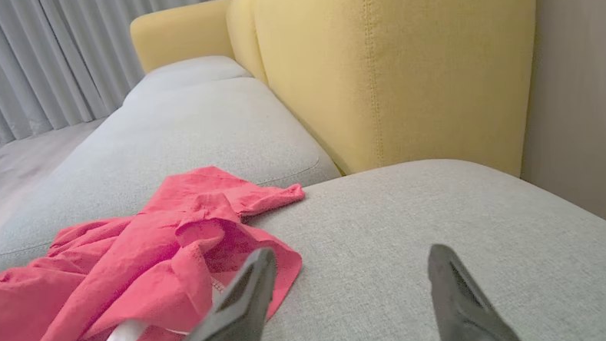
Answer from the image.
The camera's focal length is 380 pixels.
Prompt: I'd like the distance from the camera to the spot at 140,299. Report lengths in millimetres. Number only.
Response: 228

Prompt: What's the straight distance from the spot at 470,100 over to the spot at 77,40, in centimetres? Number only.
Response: 348.6

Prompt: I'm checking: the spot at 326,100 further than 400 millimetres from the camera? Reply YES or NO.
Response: YES

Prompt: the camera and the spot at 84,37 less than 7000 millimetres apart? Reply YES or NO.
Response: YES

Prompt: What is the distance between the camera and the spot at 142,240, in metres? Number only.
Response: 0.286

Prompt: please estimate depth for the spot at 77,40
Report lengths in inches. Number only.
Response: 130.0

